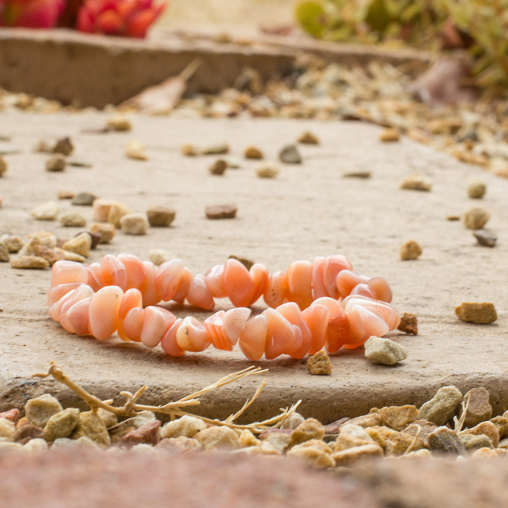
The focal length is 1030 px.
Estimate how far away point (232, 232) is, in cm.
31.1
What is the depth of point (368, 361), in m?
0.22
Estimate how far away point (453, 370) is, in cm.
21.5
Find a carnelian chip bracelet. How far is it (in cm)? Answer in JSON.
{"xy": [271, 332], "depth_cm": 21.2}
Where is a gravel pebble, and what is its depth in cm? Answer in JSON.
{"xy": [476, 312], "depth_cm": 24.2}
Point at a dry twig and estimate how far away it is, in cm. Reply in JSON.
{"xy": [178, 404], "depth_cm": 19.5}
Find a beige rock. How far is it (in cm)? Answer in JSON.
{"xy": [394, 440], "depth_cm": 19.3}
